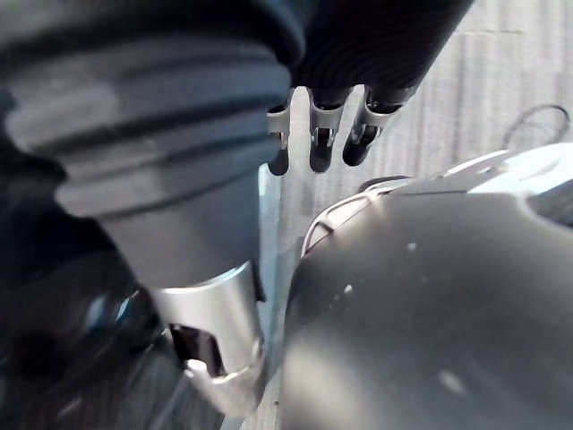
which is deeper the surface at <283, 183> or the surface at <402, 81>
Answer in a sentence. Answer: It's the surface at <283, 183>.
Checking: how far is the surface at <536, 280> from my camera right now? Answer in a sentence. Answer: The surface at <536, 280> sits about 72 mm away.
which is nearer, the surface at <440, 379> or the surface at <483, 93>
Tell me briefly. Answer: the surface at <440, 379>
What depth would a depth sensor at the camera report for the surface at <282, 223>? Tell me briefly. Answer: Maybe 612 mm.
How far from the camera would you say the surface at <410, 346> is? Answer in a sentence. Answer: The camera is 75 mm from the surface at <410, 346>.
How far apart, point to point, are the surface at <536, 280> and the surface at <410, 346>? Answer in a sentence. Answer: I'd say 37 mm.
